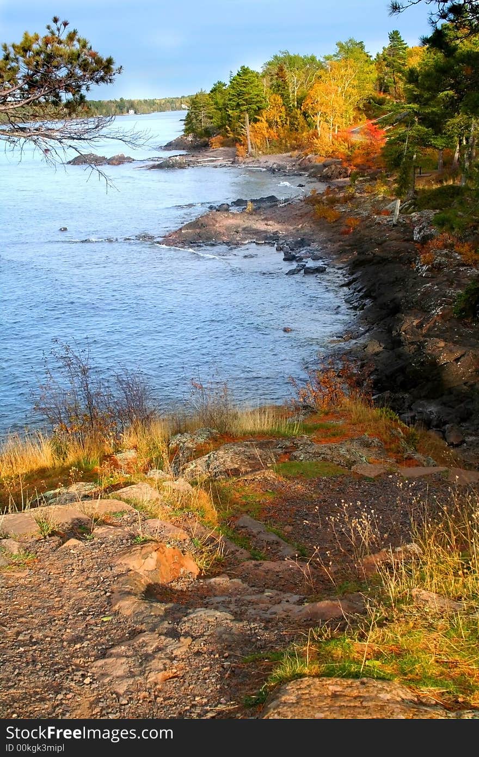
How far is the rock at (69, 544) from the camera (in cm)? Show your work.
Edges: (59, 548), (83, 542)
Real span ≈ 25.3 cm
Span in pixels = sqrt((83 - 59)^2 + (548 - 542)^2) = 25 px
Focal length ≈ 590 px
Distance from the camera = focal length * real span / span in pixels = 590 * 25.3 / 25 = 597.1 cm
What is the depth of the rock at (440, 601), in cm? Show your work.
Edges: (411, 593), (463, 610)
Real span ≈ 41.1 cm
Span in pixels = sqrt((463 - 411)^2 + (610 - 593)^2) = 55 px
Distance from the camera = focal length * real span / span in pixels = 590 * 41.1 / 55 = 440.9 cm
